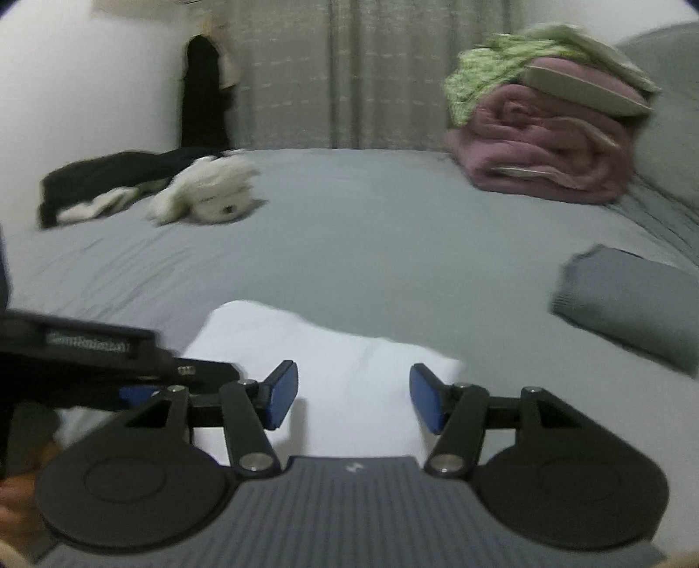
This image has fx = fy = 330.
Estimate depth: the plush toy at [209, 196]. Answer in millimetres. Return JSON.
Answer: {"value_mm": 527}
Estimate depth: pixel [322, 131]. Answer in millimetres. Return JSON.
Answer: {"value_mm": 2139}
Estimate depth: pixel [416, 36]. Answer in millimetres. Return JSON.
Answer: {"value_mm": 1673}
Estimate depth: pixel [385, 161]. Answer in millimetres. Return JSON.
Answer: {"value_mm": 1035}
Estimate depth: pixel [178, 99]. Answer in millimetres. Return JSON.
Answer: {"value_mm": 1876}
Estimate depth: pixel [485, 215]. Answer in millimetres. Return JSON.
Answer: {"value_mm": 566}
